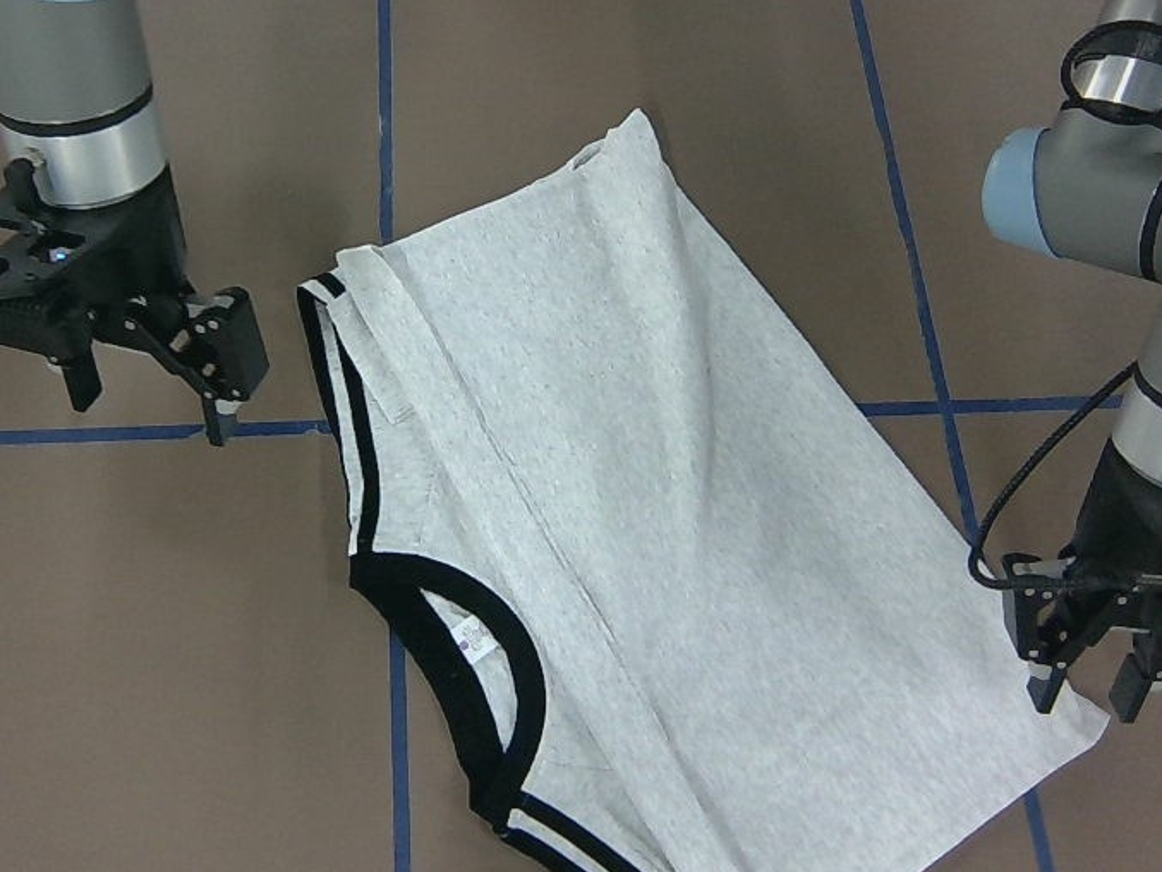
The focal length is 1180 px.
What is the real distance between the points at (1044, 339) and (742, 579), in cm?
30.7
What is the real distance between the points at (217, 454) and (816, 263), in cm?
46.4
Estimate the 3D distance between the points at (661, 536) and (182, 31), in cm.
54.6
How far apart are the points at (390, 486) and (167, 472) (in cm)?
15.4
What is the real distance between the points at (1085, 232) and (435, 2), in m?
0.525
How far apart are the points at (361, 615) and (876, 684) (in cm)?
33.6
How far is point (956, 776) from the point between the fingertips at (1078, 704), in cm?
8.5
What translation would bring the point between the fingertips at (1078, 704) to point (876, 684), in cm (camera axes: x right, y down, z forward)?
-10.3, 0.6, 5.4
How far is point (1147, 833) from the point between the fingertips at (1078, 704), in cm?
11.9
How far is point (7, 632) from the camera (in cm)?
76.6
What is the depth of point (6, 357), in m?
0.842
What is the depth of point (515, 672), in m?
0.764
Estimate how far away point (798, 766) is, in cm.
74.6
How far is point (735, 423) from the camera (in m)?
0.840
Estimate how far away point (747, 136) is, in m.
0.949
